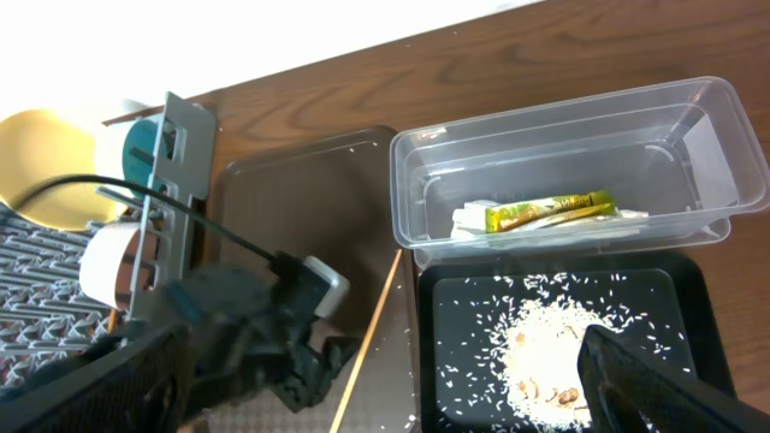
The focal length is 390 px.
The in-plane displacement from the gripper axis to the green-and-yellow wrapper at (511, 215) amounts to 14 cm right and 11 cm down.
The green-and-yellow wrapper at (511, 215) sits 36 cm from the gripper's fingertips.
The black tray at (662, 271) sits 42 cm from the gripper's fingertips.
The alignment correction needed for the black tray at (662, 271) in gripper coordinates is 29 cm right and 15 cm down.
